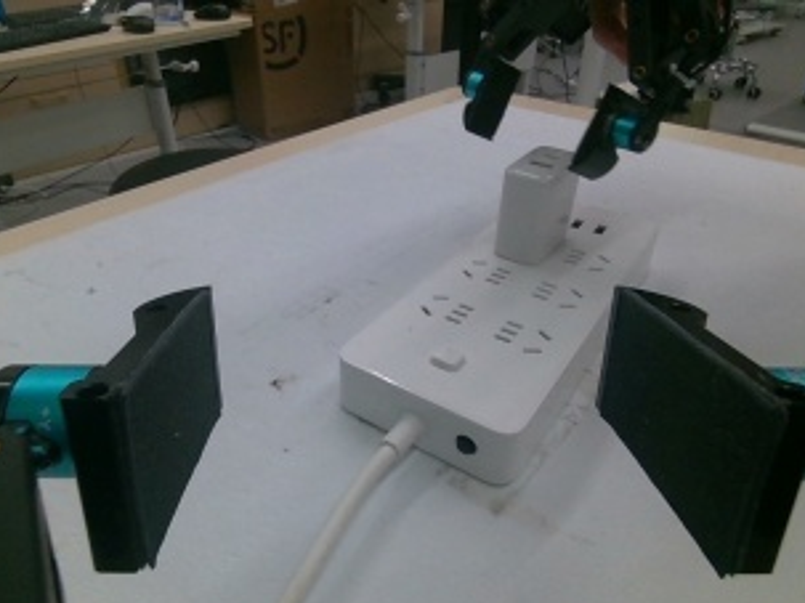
- How long is the white USB charger at [537, 203] in actual size?
- 6.4 centimeters.
- how far is it the strip at [487, 330] to the white USB charger at [537, 203]
- 7.6 centimeters.
- What distance separates the strip at [487, 330] from the camera?
- 26.5 centimeters.
